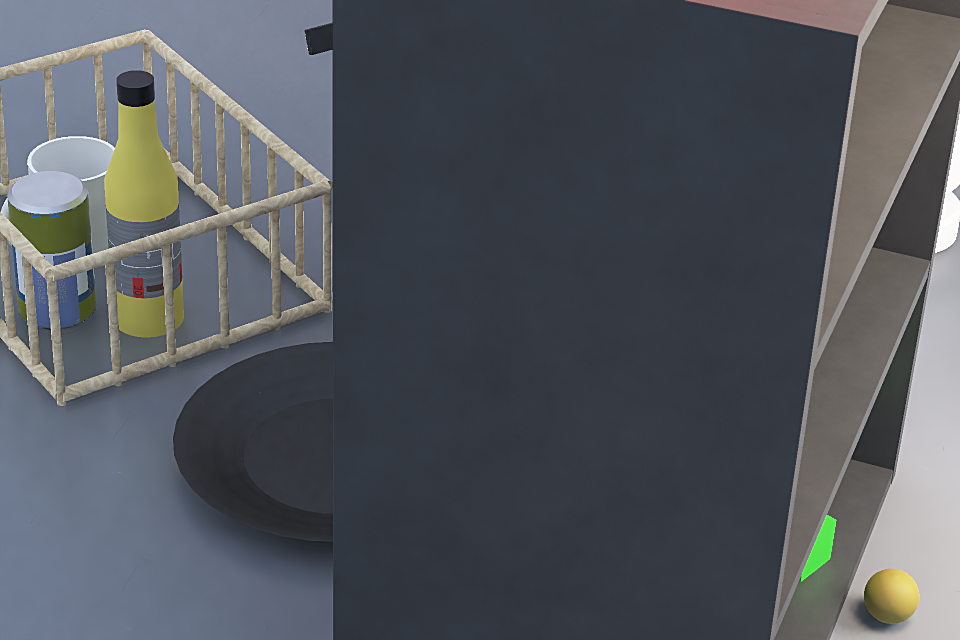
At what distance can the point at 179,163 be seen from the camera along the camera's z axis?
2.117m

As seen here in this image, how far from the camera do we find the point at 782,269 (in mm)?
1174

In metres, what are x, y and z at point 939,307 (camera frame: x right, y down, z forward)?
(0.406, -0.011, 1.986)

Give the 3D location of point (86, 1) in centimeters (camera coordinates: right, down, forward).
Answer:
(-42.3, -34.2, 241.5)

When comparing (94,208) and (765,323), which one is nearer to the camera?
(765,323)

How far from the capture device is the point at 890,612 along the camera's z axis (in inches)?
63.68

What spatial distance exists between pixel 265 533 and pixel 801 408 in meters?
0.598

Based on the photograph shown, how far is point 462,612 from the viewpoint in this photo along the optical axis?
4.566 ft

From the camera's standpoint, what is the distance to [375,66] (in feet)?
3.945

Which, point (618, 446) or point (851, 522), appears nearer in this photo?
point (618, 446)

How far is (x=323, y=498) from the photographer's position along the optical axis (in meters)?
1.728

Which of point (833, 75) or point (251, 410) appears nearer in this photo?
point (833, 75)

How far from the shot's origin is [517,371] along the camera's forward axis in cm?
127.6

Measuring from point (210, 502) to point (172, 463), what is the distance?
0.086 meters

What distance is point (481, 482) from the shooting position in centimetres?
133.0

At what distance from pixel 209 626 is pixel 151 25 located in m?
0.943

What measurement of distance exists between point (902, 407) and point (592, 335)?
0.560m
